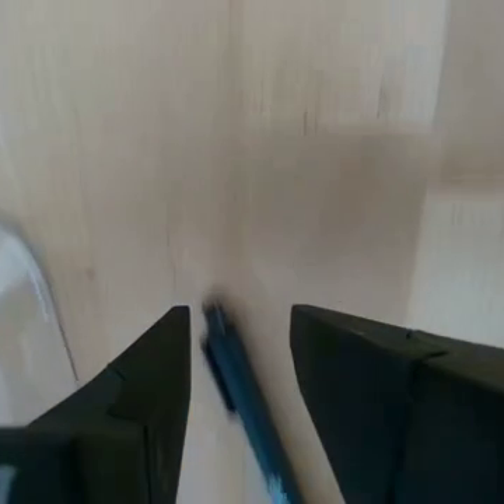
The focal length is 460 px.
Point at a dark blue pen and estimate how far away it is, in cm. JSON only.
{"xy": [240, 395], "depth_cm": 14.0}
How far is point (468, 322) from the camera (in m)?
0.123
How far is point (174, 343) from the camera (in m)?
0.082
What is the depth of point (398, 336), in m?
0.072
